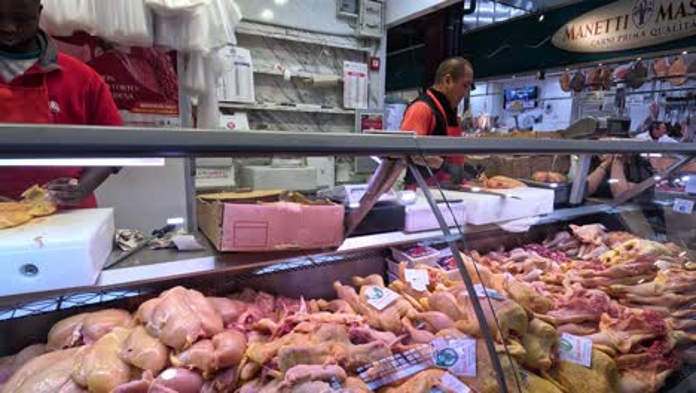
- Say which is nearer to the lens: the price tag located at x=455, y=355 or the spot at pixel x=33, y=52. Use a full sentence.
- Of the spot at pixel x=33, y=52 and the price tag located at x=455, y=355, the one nearer the lens is the price tag located at x=455, y=355.
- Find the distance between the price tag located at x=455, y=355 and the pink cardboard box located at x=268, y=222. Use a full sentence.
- The estimated distance from the pink cardboard box located at x=268, y=222 to the price tag located at x=455, y=355 is 2.3ft.
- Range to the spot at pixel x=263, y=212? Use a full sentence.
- Relative to the camera, the spot at pixel x=263, y=212 sits at a depth of 4.9ft.
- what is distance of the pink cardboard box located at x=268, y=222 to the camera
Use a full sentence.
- From the viewpoint of this photo, the pink cardboard box located at x=268, y=222 is 4.9ft away.
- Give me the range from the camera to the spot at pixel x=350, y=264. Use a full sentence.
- The spot at pixel x=350, y=264 has a depth from the camera of 5.9ft.
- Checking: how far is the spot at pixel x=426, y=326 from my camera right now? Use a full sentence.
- The scene depth at the spot at pixel x=426, y=326 is 5.1ft.
